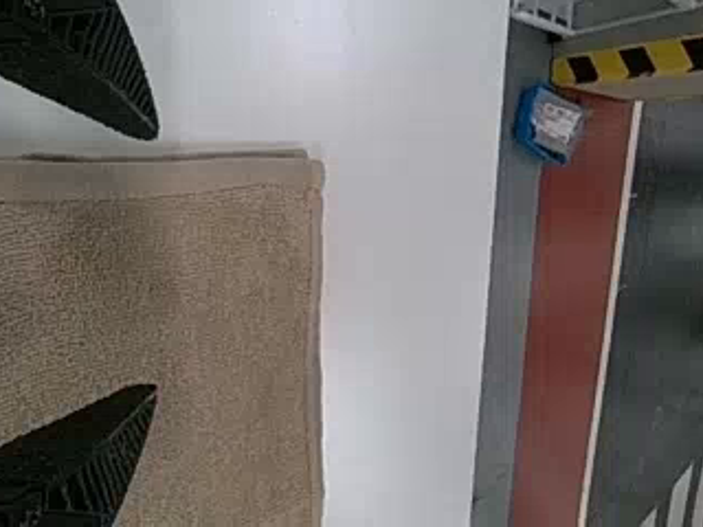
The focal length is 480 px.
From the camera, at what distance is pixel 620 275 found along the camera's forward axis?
2.747 metres

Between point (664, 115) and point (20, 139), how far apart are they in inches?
131.08

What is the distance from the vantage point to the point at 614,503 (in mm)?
3312

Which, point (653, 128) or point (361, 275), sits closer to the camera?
point (361, 275)

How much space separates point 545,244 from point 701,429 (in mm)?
3915

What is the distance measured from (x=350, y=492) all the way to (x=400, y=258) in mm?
175

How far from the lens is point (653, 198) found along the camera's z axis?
9.390 feet

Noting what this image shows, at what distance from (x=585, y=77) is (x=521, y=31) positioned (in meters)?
0.312

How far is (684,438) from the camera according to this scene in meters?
4.253

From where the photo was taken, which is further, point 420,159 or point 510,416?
point 510,416

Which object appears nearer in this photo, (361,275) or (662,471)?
(361,275)

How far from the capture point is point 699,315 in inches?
154.67

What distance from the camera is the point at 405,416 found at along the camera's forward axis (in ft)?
1.207

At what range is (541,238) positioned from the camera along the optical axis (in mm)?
2103

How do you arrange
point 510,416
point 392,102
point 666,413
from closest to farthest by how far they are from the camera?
1. point 392,102
2. point 510,416
3. point 666,413

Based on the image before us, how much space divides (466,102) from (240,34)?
0.176m

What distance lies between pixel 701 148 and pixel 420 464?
3.837m

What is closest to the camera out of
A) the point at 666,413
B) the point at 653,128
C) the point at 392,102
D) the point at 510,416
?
the point at 392,102

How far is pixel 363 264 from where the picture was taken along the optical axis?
0.319 metres

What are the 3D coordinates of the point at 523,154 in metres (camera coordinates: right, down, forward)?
(0.675, -0.426, 1.864)

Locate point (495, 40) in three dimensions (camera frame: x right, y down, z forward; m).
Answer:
(0.108, -0.167, 0.355)

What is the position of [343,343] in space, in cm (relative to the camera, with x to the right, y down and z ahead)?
(-0.5, 5.4, 32.0)

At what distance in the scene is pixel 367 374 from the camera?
33.8 centimetres
